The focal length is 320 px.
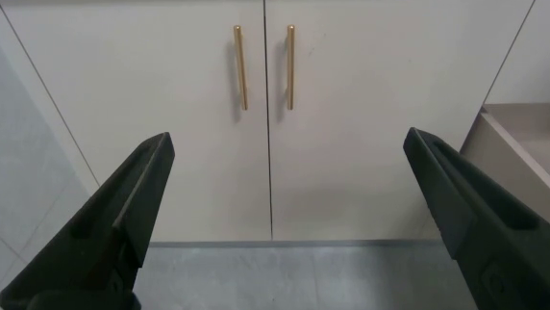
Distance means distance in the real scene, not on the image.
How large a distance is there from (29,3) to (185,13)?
23.8 centimetres

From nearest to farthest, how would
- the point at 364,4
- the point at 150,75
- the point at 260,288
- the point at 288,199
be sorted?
1. the point at 364,4
2. the point at 150,75
3. the point at 288,199
4. the point at 260,288

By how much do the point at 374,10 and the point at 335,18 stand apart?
2.39 inches

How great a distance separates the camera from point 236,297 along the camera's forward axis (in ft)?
2.85

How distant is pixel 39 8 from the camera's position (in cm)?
46.4

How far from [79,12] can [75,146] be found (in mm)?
291

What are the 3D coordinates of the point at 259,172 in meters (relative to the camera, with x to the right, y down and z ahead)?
(-0.037, 0.041, 0.704)

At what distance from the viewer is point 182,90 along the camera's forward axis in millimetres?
562

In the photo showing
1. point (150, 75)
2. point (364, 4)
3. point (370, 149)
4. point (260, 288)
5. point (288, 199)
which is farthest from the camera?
point (260, 288)

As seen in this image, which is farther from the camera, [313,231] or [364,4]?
[313,231]

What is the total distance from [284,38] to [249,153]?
25.5 cm

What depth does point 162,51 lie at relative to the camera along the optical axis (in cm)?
51.3

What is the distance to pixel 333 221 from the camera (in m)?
0.83

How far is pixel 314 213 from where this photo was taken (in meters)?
0.81

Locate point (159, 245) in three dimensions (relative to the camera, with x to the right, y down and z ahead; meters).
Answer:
(-0.370, 0.289, 0.972)

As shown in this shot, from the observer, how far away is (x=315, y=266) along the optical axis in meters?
0.94

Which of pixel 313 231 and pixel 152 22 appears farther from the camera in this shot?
pixel 313 231

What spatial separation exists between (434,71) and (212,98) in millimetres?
399

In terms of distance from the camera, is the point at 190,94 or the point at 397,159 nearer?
the point at 190,94

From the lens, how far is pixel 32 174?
56.8cm

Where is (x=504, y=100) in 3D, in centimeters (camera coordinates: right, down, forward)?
(43.4, -10.3, 59.1)

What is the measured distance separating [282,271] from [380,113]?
0.57m

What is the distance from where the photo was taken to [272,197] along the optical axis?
762 millimetres
